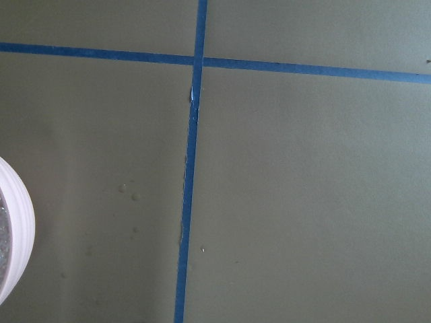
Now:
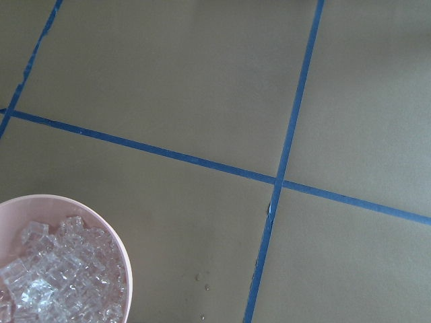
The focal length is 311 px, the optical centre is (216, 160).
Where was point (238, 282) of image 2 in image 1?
[168, 185]
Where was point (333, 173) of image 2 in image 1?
[262, 39]
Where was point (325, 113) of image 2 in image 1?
out of view
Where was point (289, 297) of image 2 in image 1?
[229, 189]
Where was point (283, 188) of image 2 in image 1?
[204, 67]
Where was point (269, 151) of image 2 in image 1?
[180, 24]
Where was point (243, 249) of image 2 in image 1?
[168, 148]
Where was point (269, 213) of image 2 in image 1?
[191, 101]
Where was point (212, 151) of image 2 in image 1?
[109, 37]
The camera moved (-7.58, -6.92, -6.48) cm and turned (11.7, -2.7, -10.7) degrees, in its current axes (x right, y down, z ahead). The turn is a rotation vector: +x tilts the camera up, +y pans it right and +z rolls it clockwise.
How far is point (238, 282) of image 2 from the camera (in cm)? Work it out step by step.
Same point in image 1: (168, 185)
Lens distortion: small
With the camera's turn undone = (168, 185) rotated by (-11.7, 2.7, 10.7) degrees = (172, 242)
Shift in x = 172 - 238 = -66 px
Pixels from centre = 172 - 216 = -44 px
Depth = (focal length · move right - pixels from centre · move ahead) / shift = (311 · (-7.58) - (-44) · (-6.48)) / (-66) = (-2357.38 - 285.12) / (-66) = -2642.5 / (-66) = 40.0 cm
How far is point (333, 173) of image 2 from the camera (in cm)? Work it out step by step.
Same point in image 1: (262, 39)
Lens distortion: small
With the camera's turn undone = (262, 39) rotated by (-11.7, 2.7, 10.7) degrees = (289, 118)
Shift in y = 118 - 173 = -55 px
Pixels from centre = 118 - 160 = -42 px
Depth = (focal length · move down - pixels from centre · move ahead) / shift = (311 · (-6.92) - (-42) · (-6.48)) / (-55) = (-2152.12 - 272.16) / (-55) = -2424.28 / (-55) = 44.1 cm
